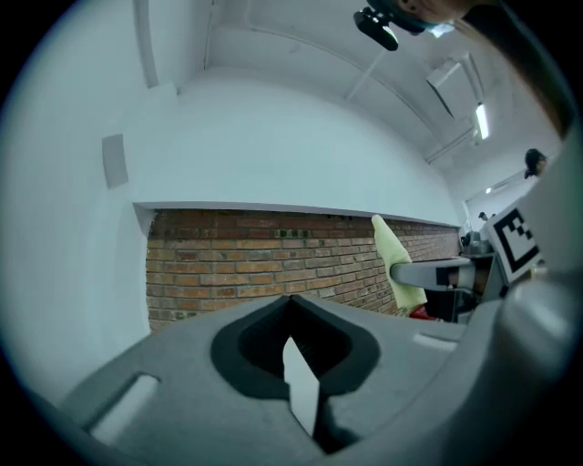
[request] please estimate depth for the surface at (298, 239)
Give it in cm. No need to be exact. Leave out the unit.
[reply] 78
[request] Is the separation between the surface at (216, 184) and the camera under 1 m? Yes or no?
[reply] yes
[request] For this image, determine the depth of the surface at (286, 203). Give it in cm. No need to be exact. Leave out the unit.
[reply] 65
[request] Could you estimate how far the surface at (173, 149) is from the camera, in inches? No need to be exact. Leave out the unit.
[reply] 20
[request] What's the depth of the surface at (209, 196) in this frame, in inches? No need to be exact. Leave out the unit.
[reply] 21
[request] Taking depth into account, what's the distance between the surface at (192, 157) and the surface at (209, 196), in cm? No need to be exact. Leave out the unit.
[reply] 24
